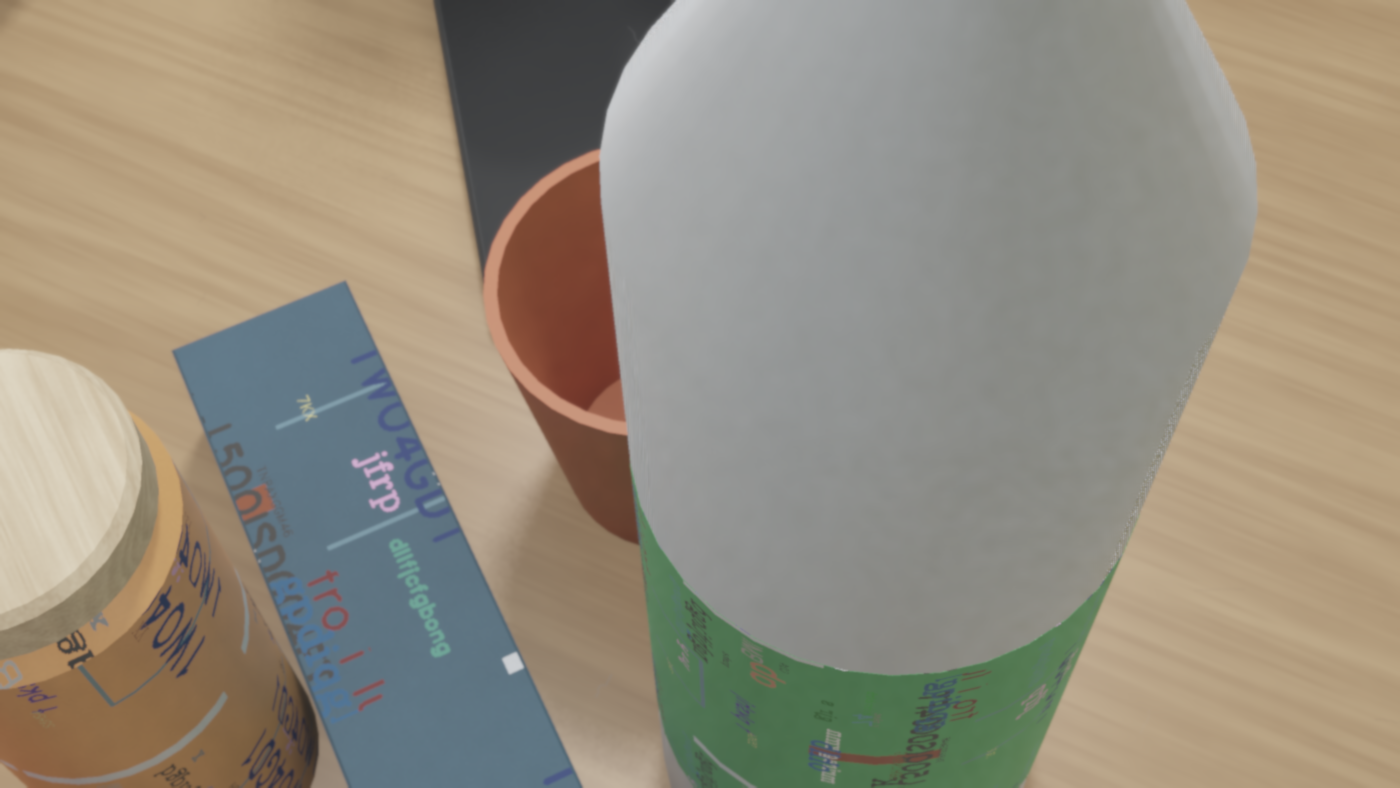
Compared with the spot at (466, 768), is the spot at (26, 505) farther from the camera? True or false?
false
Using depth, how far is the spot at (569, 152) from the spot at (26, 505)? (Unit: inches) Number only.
9.5
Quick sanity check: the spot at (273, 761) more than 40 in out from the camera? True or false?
false
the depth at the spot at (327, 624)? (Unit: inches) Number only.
17.0
